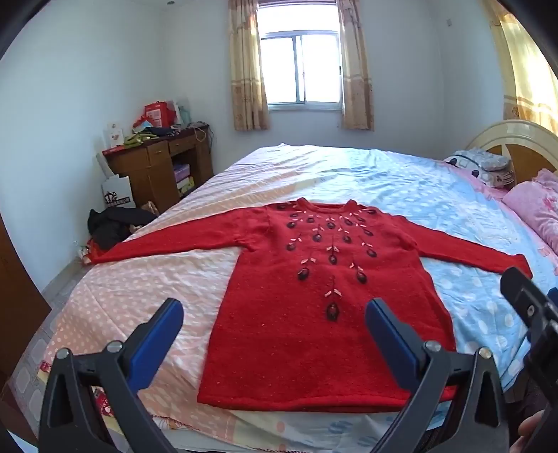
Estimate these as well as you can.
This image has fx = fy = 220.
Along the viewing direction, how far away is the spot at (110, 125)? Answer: about 53in
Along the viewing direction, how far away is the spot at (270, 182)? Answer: about 29in
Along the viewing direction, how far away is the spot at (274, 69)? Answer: about 78in
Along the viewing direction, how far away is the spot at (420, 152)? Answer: about 78in
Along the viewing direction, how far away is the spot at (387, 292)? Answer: about 12in
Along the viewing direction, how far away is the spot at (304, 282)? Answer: about 13in
